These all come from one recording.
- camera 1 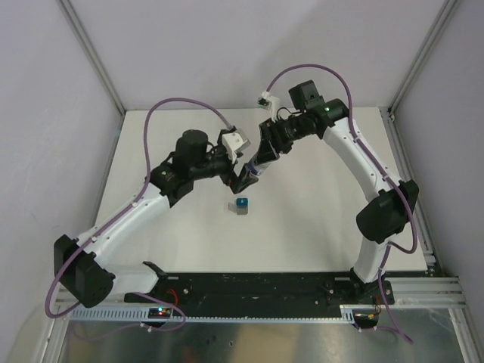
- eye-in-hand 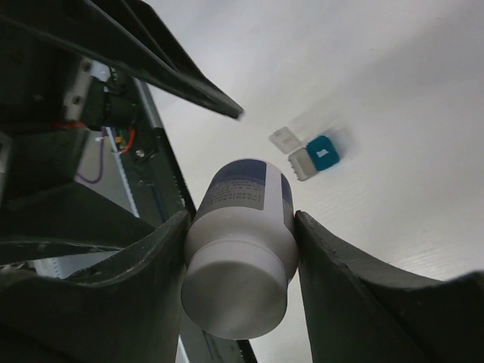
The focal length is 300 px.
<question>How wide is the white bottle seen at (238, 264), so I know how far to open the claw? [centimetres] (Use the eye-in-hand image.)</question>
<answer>4.5 centimeters</answer>
